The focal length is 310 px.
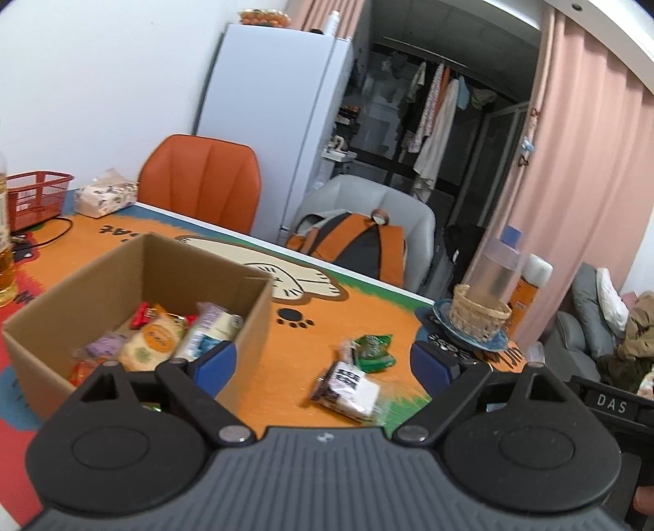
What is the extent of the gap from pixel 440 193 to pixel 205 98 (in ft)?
8.969

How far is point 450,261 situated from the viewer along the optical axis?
5.931 feet

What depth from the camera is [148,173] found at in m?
0.925

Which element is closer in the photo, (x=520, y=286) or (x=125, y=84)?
(x=520, y=286)

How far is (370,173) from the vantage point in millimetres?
3219

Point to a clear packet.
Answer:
(348, 386)

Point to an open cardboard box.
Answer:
[135, 294]

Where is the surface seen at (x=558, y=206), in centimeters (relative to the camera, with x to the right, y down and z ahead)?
(139.4, -39.6, 138.4)

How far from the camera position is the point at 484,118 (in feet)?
8.820

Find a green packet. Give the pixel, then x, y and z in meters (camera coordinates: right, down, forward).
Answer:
[374, 347], at (0.061, 0.092, 0.361)

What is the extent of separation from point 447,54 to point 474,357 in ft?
9.687

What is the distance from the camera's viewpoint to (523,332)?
1.733 meters

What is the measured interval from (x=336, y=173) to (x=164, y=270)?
2039 millimetres

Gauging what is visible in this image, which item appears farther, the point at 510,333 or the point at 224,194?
the point at 224,194

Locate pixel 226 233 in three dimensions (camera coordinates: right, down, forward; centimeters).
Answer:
(-21.1, -8.5, 63.1)

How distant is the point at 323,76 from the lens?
3.295ft

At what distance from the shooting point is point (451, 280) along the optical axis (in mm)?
1834

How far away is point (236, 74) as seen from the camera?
1015mm

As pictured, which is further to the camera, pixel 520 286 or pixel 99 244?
pixel 520 286

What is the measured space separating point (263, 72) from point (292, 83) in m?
0.132
